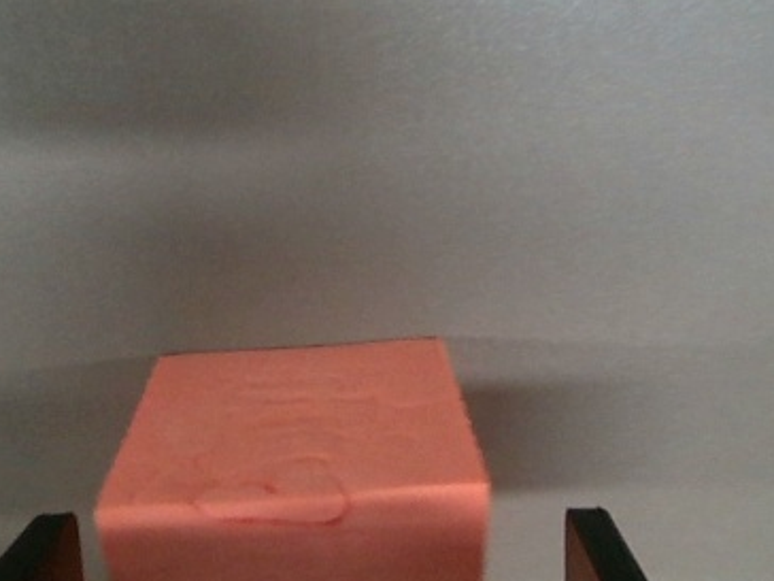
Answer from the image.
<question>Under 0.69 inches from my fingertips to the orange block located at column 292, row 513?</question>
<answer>nope</answer>
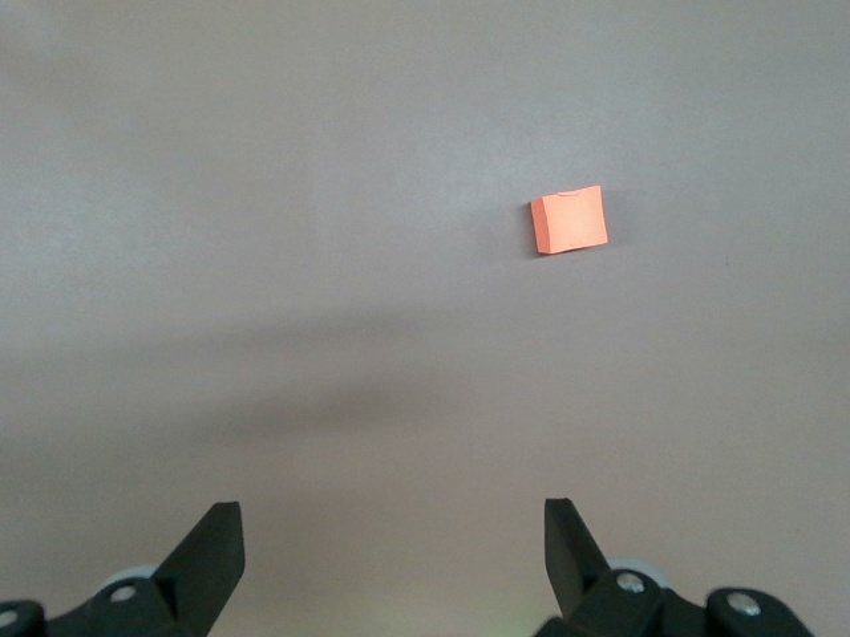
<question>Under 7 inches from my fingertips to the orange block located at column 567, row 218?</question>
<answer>nope</answer>
